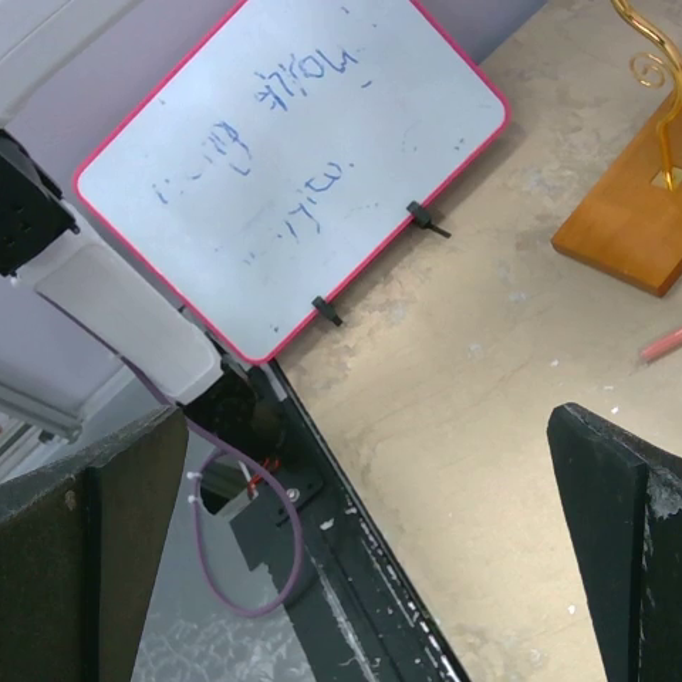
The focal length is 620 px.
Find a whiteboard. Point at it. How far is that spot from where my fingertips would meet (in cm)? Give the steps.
Where the fingertips would meet: pixel (365, 414), depth ≈ 15.0 cm
Whiteboard: pixel (324, 112), depth ≈ 68.1 cm
Ahead = object depth − fingertip depth = 68.1 − 15.0 = 53.1 cm
Right of the fingertips ≈ -5.1 cm
Down from the fingertips ≈ -27.8 cm
Total distance = √(ahead² + right² + down²) = √(53.1² + (-5.1)² + (-27.8)²) = 60.2 cm
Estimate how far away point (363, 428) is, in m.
0.644
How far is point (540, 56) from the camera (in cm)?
76.5
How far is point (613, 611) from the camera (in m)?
0.112
